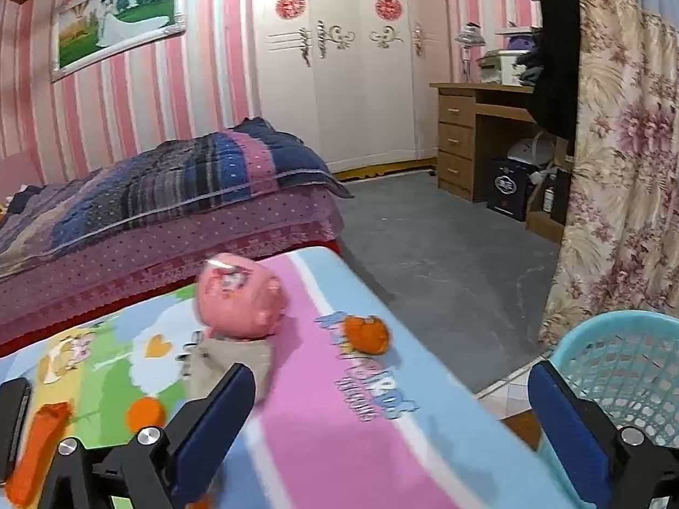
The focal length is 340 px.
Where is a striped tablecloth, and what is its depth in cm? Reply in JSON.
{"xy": [389, 497], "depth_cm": 17.6}
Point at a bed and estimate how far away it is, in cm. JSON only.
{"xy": [144, 198], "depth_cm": 81.6}
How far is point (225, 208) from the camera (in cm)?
91.0
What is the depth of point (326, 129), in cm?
226.0
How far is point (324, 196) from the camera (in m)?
1.019
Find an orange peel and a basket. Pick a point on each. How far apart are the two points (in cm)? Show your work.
Orange peel: at (368, 333), depth: about 27.4 cm
Basket: at (656, 362), depth: about 28.1 cm
Gap in the image plane: about 32.3 cm
Depth gap = 28.1 - 27.4 = 0.7 cm
Straight-line distance = sqrt(gap in the image plane^2 + depth gap^2) = sqrt(32.3^2 + 0.7^2) = 32.3 cm
